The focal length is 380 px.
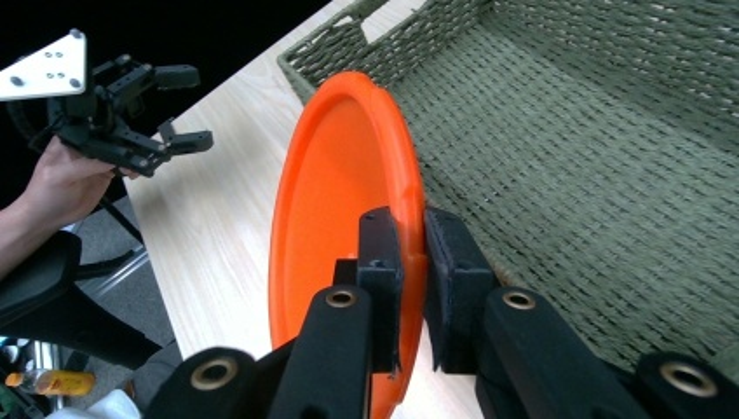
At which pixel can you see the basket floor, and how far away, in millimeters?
(591, 149), 333 millimeters

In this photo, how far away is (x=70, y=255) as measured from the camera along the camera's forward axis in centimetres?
43.9

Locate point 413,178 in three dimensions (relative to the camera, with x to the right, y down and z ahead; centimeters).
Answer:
(1.2, -0.8, 10.4)

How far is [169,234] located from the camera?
453mm

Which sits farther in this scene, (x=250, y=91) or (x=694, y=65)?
(x=250, y=91)

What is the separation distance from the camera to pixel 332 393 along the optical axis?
0.049m

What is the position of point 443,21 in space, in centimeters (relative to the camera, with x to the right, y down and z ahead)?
(8.3, -20.8, 41.9)

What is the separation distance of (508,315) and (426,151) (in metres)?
0.331

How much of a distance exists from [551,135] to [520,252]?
0.120 m

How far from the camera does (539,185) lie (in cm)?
33.2

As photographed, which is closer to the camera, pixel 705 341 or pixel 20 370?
pixel 705 341

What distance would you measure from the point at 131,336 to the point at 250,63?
46.1 cm

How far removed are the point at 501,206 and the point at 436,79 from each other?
0.176m

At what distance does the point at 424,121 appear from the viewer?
40.4cm

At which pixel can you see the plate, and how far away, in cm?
(340, 201), 20.6 cm

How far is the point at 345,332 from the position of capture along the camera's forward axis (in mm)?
61

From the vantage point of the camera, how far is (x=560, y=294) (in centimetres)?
28.6

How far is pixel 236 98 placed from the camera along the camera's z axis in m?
0.540

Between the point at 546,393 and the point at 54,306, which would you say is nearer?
the point at 546,393
